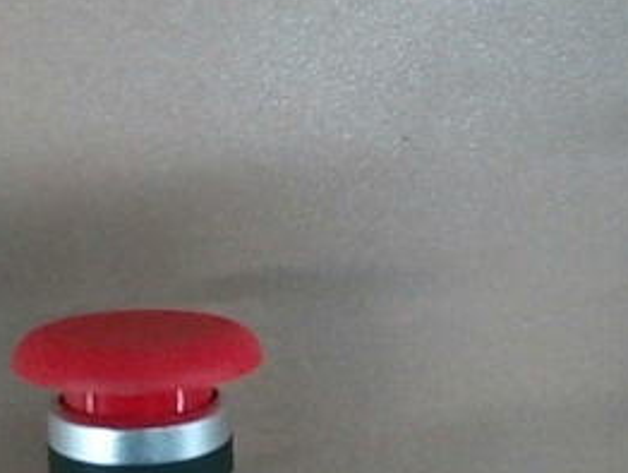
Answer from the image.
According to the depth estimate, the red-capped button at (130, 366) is 5.4 in from the camera.
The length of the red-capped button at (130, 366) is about 1.4 in.
